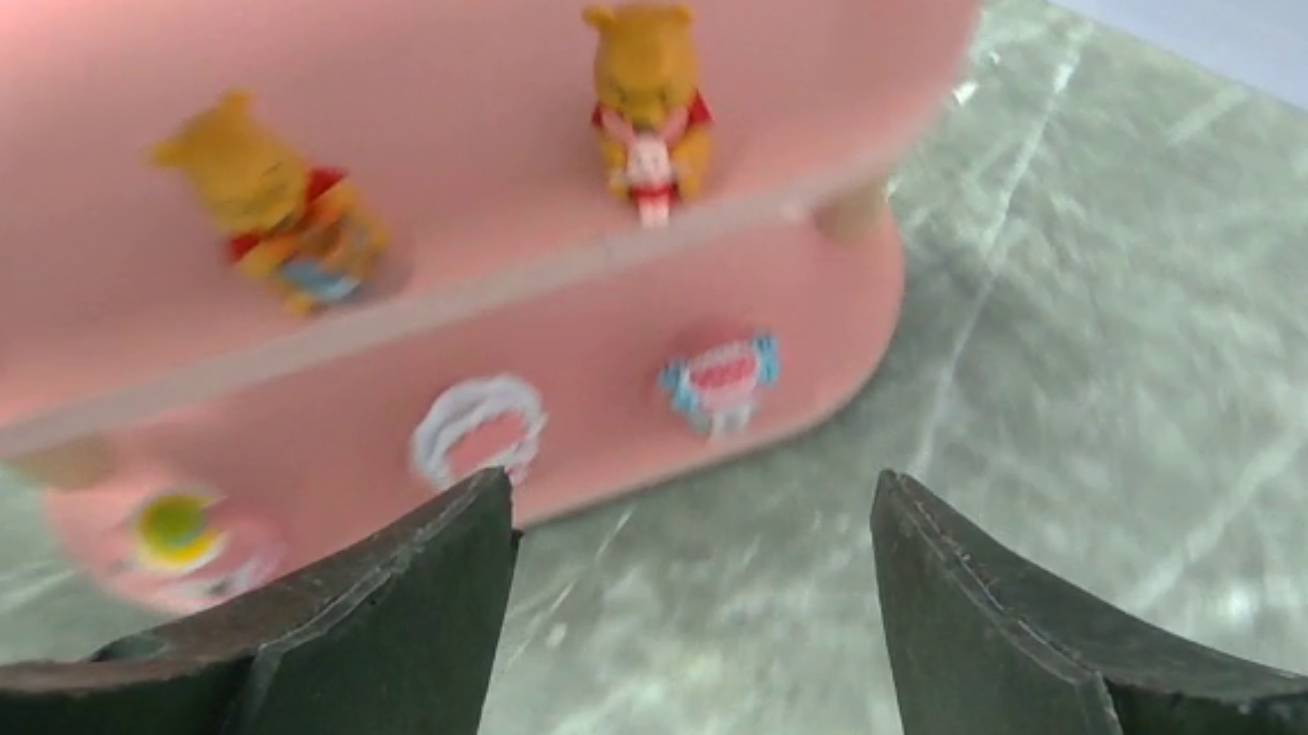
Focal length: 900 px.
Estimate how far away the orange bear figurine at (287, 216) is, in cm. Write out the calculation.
True span ~ 5.0 cm
Edge pixels: (204, 111), (350, 295)
Span in the image = sqrt((350 - 204)**2 + (295 - 111)**2) = 235 px
Depth = focal length * true span / span in the image = 900 * 5.0 / 235 = 19.1 cm
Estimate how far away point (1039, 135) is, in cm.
48.2
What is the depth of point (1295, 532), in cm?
38.2
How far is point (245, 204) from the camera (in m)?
0.190
